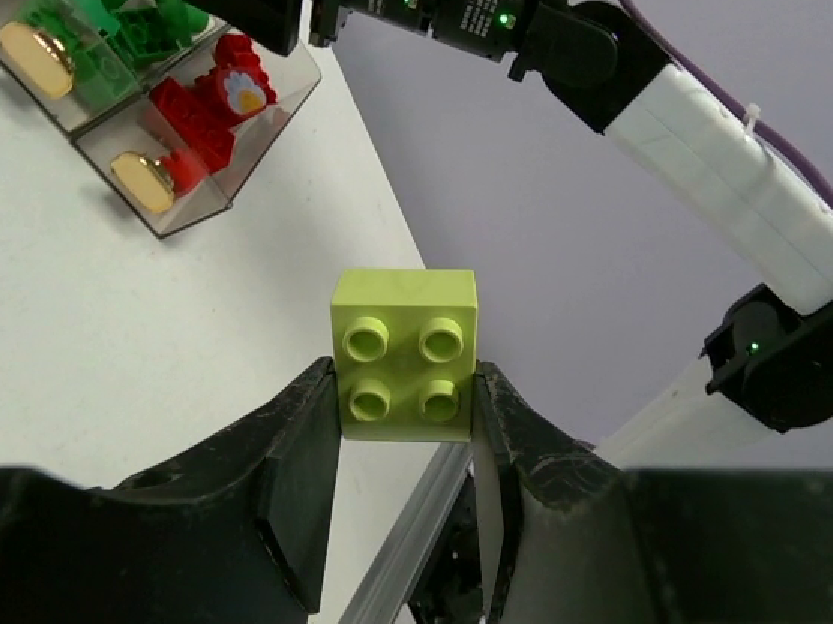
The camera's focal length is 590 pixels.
To grasp the pale yellow-green brick seen at <404, 323>, what opening width is needed? 31 millimeters
I want to know how far the small dark green lego seen at <144, 42> is from the camera. 393 millimeters
Give the depth of the pale yellow-green brick seen at <404, 323> relative to the camera. 131 millimeters
